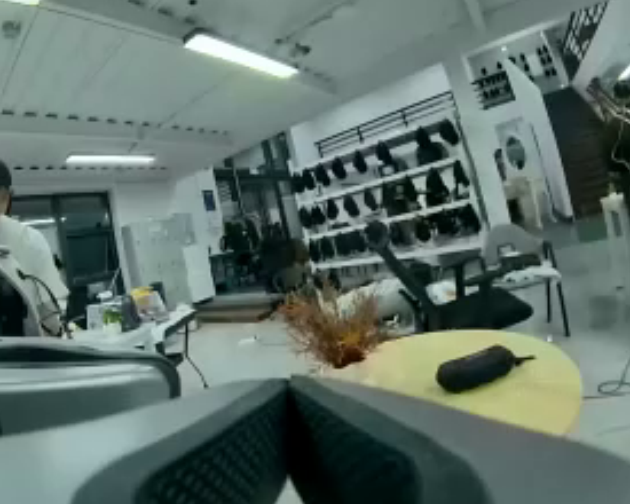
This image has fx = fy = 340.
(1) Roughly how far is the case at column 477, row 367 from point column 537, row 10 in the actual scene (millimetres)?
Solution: 3799 mm
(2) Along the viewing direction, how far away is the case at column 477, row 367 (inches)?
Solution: 24.8 in
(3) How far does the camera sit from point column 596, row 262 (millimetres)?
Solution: 3018 mm
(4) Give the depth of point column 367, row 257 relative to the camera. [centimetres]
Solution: 382.3 cm
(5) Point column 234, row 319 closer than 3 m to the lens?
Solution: no
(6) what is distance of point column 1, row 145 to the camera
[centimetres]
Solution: 284.8 cm
